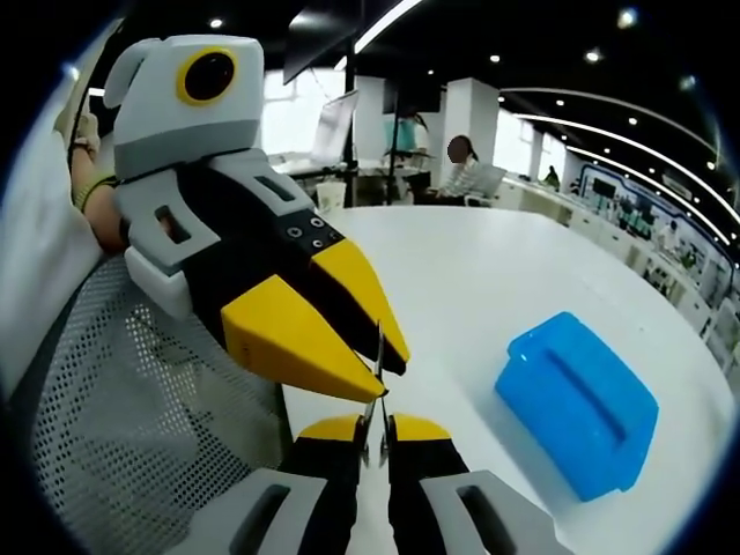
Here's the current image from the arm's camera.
Quick one: depth of the point at [510, 390]?
(a) 3.4 in
(b) 6.7 in
Answer: b
What is the distance between the camera and the point at [460, 110]?
(a) 73.7 in
(b) 116.7 in
Answer: b
Which one is more distant from the lens: the point at [490, 116] or the point at [417, 428]?
(a) the point at [490, 116]
(b) the point at [417, 428]
Answer: a
whats closer to the camera the point at [290, 98] or the point at [271, 293]
(a) the point at [290, 98]
(b) the point at [271, 293]
Answer: b
